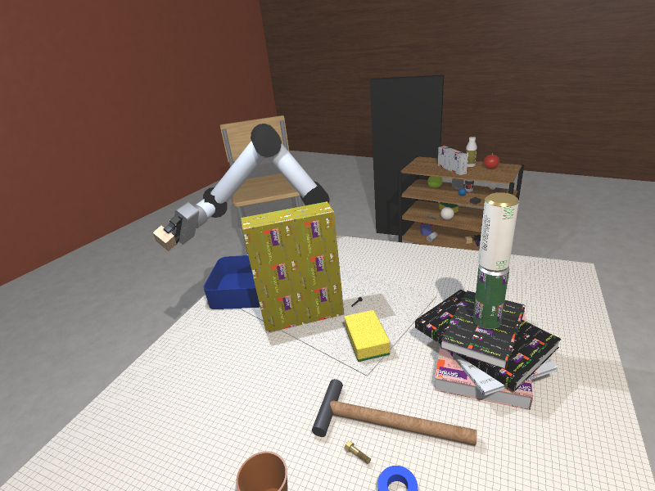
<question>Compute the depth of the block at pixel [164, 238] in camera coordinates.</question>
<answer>Around 1136 mm</answer>
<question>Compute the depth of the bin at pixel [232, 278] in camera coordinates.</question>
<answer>Around 1182 mm</answer>
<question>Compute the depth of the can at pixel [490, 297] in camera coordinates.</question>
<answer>Around 737 mm</answer>
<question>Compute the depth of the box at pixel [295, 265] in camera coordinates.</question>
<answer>Around 891 mm</answer>
